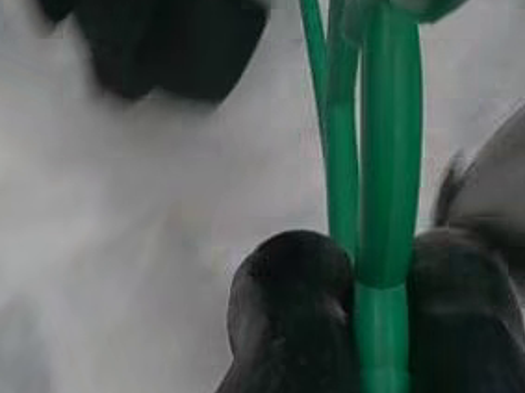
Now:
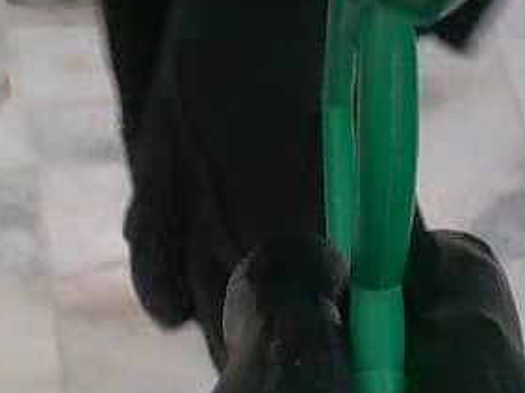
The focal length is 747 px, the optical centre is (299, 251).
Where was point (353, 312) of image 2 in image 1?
on the gripper
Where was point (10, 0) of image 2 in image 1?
out of view
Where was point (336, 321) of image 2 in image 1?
on the gripper
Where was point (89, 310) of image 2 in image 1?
out of view
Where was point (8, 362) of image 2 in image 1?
out of view
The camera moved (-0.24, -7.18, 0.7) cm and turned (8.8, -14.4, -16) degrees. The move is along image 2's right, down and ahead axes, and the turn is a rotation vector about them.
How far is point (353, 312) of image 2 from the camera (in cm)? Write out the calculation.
Same point in image 1: it moves with the camera, so can't triangulate
Estimated depth ≈ 7.7 cm
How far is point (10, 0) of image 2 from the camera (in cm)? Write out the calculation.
Same point in image 1: out of view, so can't triangulate
Estimated depth ≈ 95.8 cm
